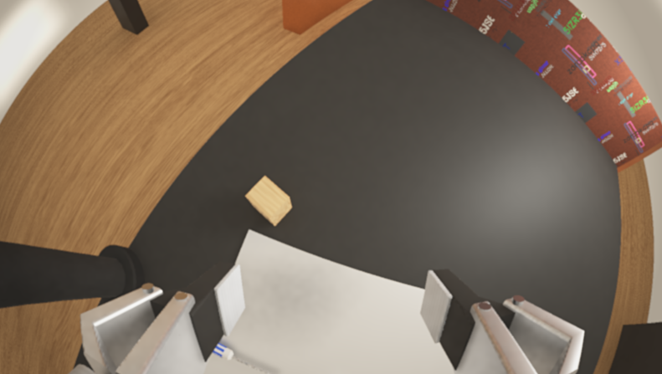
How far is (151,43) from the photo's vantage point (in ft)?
4.415

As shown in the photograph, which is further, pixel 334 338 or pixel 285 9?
pixel 285 9

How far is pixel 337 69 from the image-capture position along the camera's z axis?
38.8cm

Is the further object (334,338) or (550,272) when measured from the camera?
(550,272)

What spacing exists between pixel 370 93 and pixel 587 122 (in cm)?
76.2

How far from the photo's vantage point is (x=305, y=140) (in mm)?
336

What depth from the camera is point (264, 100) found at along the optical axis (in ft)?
1.159

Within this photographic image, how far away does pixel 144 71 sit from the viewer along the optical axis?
1245 mm

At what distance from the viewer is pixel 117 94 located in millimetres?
1170

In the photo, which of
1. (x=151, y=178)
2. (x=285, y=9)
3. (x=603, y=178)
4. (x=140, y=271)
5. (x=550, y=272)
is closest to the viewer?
(x=140, y=271)

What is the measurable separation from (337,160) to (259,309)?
0.216 meters

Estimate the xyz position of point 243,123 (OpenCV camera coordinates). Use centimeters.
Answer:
(-12.8, -9.3, 33.7)

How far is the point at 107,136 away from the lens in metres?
1.062

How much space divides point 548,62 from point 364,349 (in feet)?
2.677

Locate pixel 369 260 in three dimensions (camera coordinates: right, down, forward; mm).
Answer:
(47, 90, 290)

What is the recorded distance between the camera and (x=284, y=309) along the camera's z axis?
25.9 centimetres

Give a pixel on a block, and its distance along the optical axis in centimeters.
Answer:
(269, 200), 25.8 centimeters

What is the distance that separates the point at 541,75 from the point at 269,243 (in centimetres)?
82.4

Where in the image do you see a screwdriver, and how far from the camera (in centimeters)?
(229, 356), 22.0 centimeters
